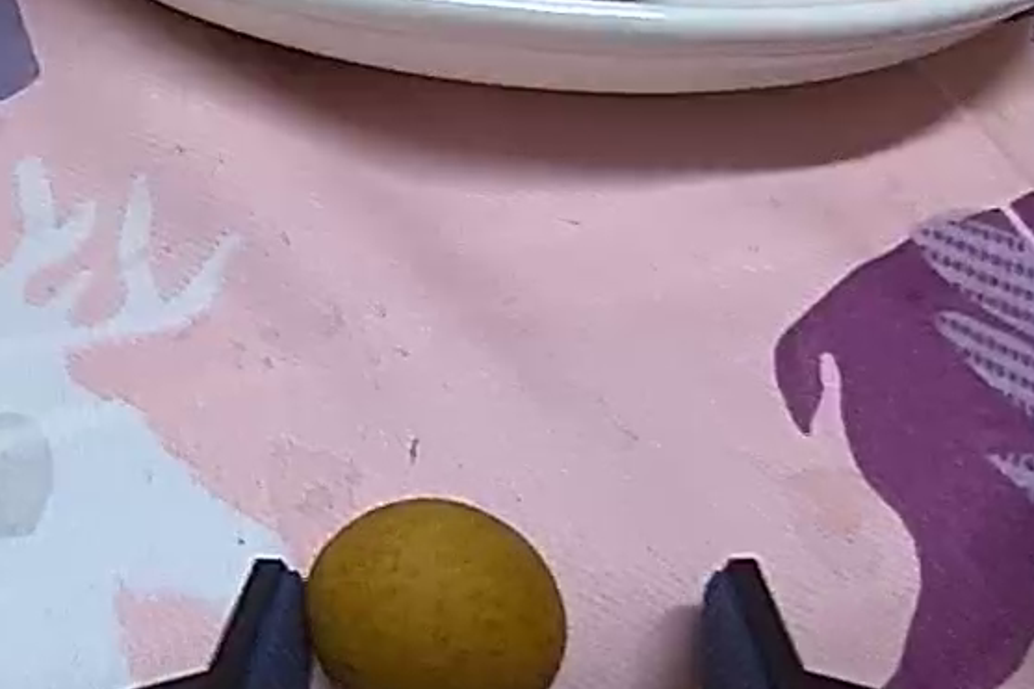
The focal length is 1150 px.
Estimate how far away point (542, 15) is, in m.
0.141
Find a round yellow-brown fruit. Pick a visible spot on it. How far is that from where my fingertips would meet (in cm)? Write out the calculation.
Where the fingertips would meet: at (499, 612), depth: about 13.1 cm
Round yellow-brown fruit: at (439, 619), depth: about 11.1 cm
Ahead = object depth - fingertip depth = 11.1 - 13.1 = -2.0 cm
Right of the fingertips: about -0.6 cm
Down from the fingertips: about -0.5 cm
Total distance = sqrt(ahead^2 + right^2 + down^2) = sqrt((-2.0)^2 + (-0.6)^2 + (-0.5)^2) = 2.1 cm
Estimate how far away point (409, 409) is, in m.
0.145
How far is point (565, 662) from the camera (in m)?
0.128
